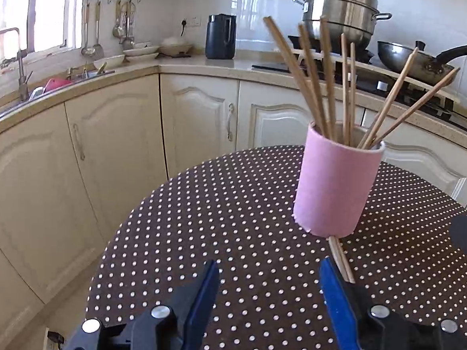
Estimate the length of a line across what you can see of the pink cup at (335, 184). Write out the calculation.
Actual span ≈ 7.5 cm
Edges: (300, 175), (368, 194)
Apparent span = √((368 - 300)² + (194 - 175)²) = 71 px
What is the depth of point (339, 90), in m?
0.608
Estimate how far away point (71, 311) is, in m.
0.691
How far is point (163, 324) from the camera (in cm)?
6.8
